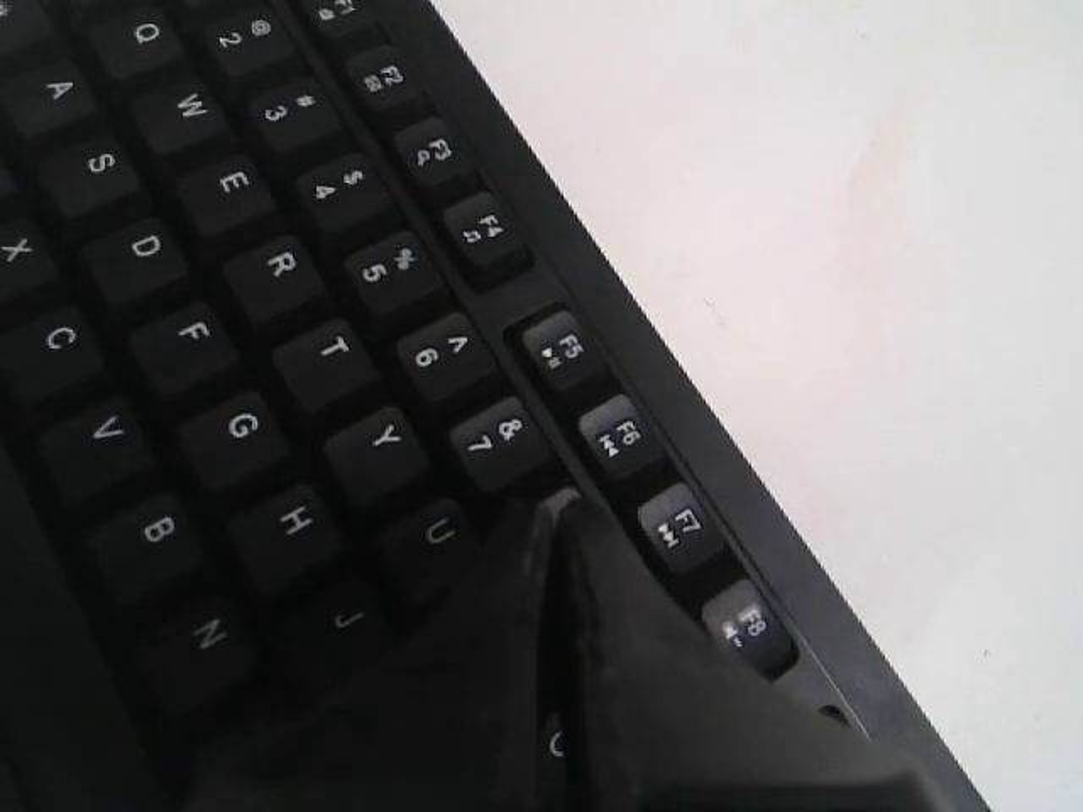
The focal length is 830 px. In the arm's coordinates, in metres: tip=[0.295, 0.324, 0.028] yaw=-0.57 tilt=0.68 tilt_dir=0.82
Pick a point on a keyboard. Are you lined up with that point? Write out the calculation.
Keyboard: pixel (302, 339)
Going straight down, the gripper lands at: (530, 608)
Error right in the picture ~ -0.042 m
Error up in the picture ~ 0.045 m
Picture right, in the arm's axes = (cos(yaw), sin(yaw)) = (cos(-0.57), sin(-0.57)) = (0.842, -0.540)
Picture up, in the arm's axes = (-sin(yaw), cos(yaw)) = (0.540, 0.842)
Move = error right * picture right + error up * picture up = -0.042 * (0.842, -0.540) + 0.045 * (0.540, 0.842) = (-0.011, 0.061) m
Goal = tip + move = (0.295, 0.324) + (-0.011, 0.061) = (0.284, 0.385) m
Distance to move = sqrt((-0.011)**2 + 0.061**2) = 0.062 m
Lined up (within 0.02 m)? 0.062 >= 0.02, so no
